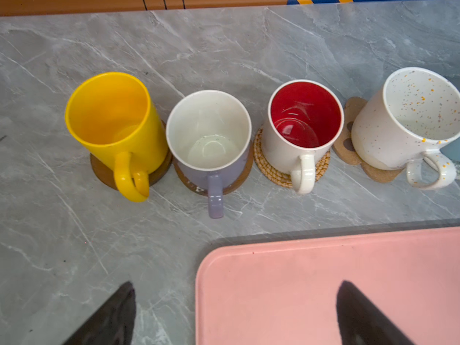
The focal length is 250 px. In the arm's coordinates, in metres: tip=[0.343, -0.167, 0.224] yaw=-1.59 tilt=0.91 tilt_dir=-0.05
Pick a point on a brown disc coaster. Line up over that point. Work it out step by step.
Brown disc coaster: pixel (384, 176)
Spot straight below the gripper: (226, 288)
Offset right in the image ≈ 0.213 m
Offset up in the image ≈ 0.125 m
Image right, in the arm's axes = (cos(yaw), sin(yaw)) = (cos(-1.59), sin(-1.59)) = (-0.019, -1.000)
Image up, in the arm's axes = (-sin(yaw), cos(yaw)) = (1.000, -0.019)
Move = offset right * image right + offset up * image up = 0.213 * (-0.019, -1.000) + 0.125 * (1.000, -0.019) = (0.121, -0.215) m
New position = tip + move = (0.343, -0.167) + (0.121, -0.215) = (0.464, -0.382) m
Length of the move = sqrt(0.121^2 + (-0.215)^2) = 0.247 m
Lined up to begin with (within 0.02 m)? 0.247 >= 0.02, so no
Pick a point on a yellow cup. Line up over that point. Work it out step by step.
Yellow cup: pixel (112, 119)
Spot straight below the gripper: (226, 288)
Offset right in the image ≈ -0.141 m
Offset up in the image ≈ 0.174 m
Image right, in the arm's axes = (cos(yaw), sin(yaw)) = (cos(-1.59), sin(-1.59)) = (-0.019, -1.000)
Image up, in the arm's axes = (-sin(yaw), cos(yaw)) = (1.000, -0.019)
Move = offset right * image right + offset up * image up = -0.141 * (-0.019, -1.000) + 0.174 * (1.000, -0.019) = (0.177, 0.138) m
New position = tip + move = (0.343, -0.167) + (0.177, 0.138) = (0.520, -0.029) m
Length of the move = sqrt(0.177^2 + 0.138^2) = 0.224 m
Lined up to begin with (within 0.02 m)? 0.224 >= 0.02, so no
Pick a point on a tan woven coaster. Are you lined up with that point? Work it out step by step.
Tan woven coaster: pixel (279, 177)
Spot straight below the gripper: (226, 288)
Offset right in the image ≈ 0.070 m
Offset up in the image ≈ 0.123 m
Image right, in the arm's axes = (cos(yaw), sin(yaw)) = (cos(-1.59), sin(-1.59)) = (-0.019, -1.000)
Image up, in the arm's axes = (-sin(yaw), cos(yaw)) = (1.000, -0.019)
Move = offset right * image right + offset up * image up = 0.070 * (-0.019, -1.000) + 0.123 * (1.000, -0.019) = (0.122, -0.072) m
New position = tip + move = (0.343, -0.167) + (0.122, -0.072) = (0.465, -0.239) m
Length of the move = sqrt(0.122^2 + (-0.072)^2) = 0.142 m
Lined up (within 0.02 m)? 0.142 >= 0.02, so no
